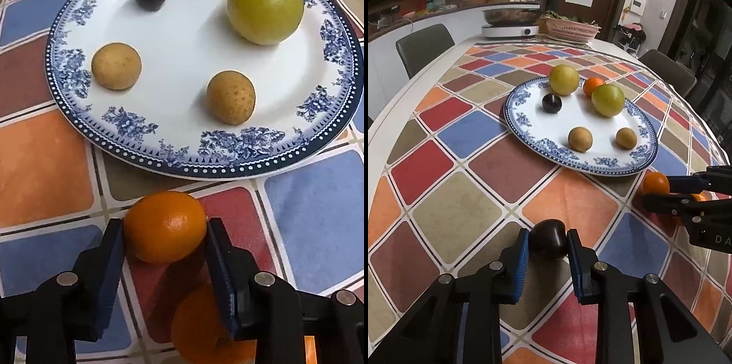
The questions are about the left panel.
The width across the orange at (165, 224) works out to 3.3 cm.
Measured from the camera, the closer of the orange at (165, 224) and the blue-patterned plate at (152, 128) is the orange.
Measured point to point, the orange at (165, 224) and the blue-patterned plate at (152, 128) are 5.5 cm apart.
